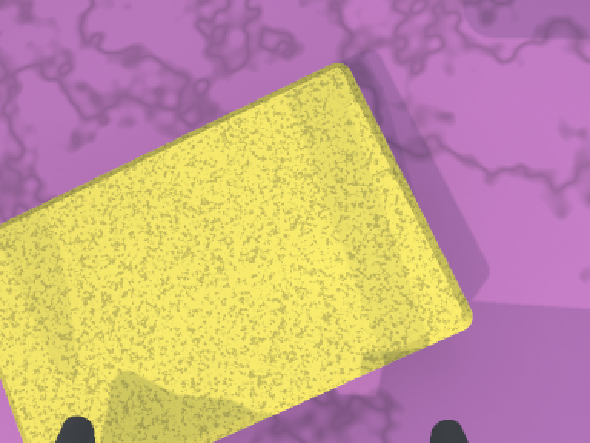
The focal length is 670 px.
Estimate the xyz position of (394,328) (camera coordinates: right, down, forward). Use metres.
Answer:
(0.019, 0.021, 0.130)

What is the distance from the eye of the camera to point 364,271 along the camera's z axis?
5.21 inches

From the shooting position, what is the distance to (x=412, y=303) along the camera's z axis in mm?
130

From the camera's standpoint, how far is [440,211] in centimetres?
16.0

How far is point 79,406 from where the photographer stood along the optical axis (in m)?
0.131

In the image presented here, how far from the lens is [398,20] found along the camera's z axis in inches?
6.71

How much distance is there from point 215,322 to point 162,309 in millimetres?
11

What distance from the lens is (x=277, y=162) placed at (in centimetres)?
13.8

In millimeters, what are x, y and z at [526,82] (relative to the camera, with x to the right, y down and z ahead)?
(54, -33, 165)

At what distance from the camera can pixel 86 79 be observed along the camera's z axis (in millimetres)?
175

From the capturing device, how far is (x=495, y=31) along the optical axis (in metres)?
0.168
